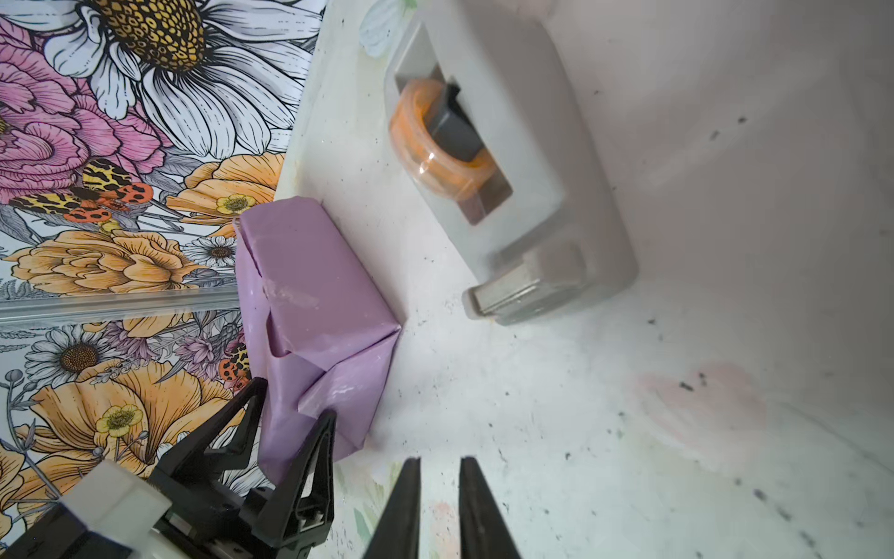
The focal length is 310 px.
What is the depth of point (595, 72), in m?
0.114
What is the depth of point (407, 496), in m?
0.075
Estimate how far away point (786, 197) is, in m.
0.082
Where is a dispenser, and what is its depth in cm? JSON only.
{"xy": [531, 203], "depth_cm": 10.4}
